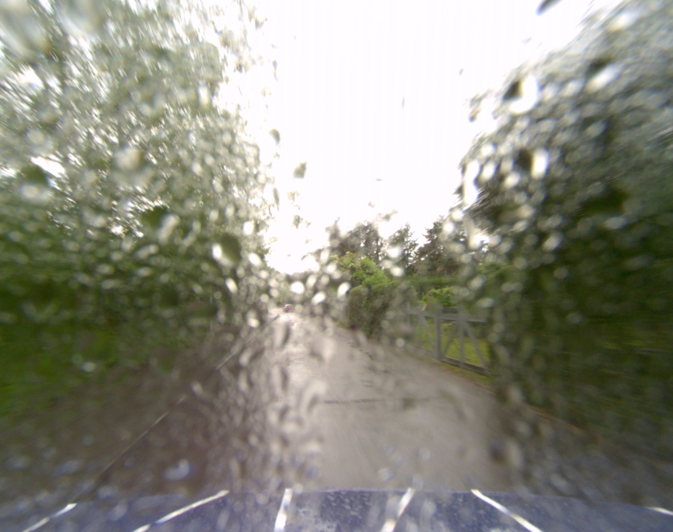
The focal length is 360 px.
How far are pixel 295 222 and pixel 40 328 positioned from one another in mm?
5945

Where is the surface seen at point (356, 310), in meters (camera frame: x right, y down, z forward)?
(0.87, 2.35, 18.89)

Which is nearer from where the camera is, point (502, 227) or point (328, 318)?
point (502, 227)

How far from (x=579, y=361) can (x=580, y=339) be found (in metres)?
0.46

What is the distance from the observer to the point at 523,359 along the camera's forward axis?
218 inches

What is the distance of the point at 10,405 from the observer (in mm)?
3976

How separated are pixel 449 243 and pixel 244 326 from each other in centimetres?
2699

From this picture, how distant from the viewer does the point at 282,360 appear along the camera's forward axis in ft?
31.4

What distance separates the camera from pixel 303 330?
18497mm

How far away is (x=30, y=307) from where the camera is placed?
6.10 meters

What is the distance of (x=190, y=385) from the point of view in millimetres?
6536

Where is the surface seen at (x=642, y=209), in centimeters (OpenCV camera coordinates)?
(235, -41, 327)

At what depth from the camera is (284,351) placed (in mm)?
10857

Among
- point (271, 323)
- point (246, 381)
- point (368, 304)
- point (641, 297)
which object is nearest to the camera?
point (641, 297)

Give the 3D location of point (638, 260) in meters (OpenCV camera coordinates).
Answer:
(2.73, -0.02, 3.78)

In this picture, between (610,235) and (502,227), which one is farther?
(502,227)

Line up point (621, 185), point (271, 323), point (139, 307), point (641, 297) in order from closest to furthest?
1. point (621, 185)
2. point (641, 297)
3. point (139, 307)
4. point (271, 323)

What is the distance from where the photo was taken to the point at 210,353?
10713mm

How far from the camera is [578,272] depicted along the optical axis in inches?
212

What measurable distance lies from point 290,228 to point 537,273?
605 centimetres

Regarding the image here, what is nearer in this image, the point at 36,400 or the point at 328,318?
the point at 36,400

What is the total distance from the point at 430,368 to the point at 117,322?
25.3 feet

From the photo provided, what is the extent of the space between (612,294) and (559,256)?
2.90 feet
